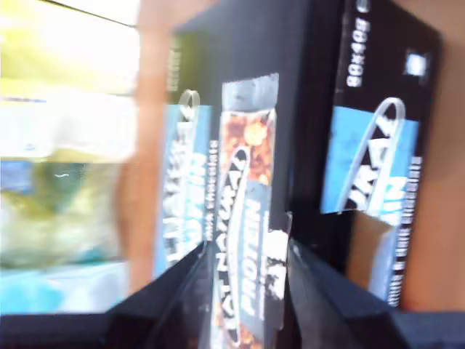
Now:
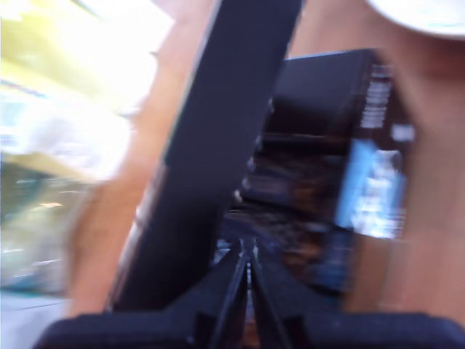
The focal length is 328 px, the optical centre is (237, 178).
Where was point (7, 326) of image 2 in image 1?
[84, 290]
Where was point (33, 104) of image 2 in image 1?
[41, 109]
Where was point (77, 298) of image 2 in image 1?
[133, 259]
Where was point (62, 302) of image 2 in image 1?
[123, 264]
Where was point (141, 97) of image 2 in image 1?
[134, 72]
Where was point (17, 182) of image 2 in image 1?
[57, 176]
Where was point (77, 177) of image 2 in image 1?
[102, 160]
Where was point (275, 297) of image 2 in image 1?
on the gripper
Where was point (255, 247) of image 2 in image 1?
on the gripper
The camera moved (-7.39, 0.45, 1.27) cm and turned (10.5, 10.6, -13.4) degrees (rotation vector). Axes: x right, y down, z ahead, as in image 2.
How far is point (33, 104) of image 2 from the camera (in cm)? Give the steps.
Match in image 1: (41, 109)
Lens distortion: small
Without the rotation = (41, 109) rotated by (-10.5, -10.6, 13.4) degrees = (-25, 110)
Parallax in x = -25 - 33 = -58 px
Pixels from centre = -25 - 237 = -262 px
Depth = (focal length * move right - pixels from centre * move ahead) / parallax = (328 * (-7.39) - (-262) * 1.27) / (-58) = (-2423.92 - (-332.74)) / (-58) = -2091.18 / (-58) = 36.1 cm
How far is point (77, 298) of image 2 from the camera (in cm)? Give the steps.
Match in image 1: (133, 259)
Lens distortion: small
Without the rotation = (133, 259) rotated by (-10.5, -10.6, 13.4) degrees = (26, 298)
Parallax in x = 26 - 77 = -51 px
Pixels from centre = 26 - 237 = -211 px
Depth = (focal length * move right - pixels from centre * move ahead) / parallax = (328 * (-7.39) - (-211) * 1.27) / (-51) = (-2423.92 - (-267.97)) / (-51) = -2155.95 / (-51) = 42.3 cm
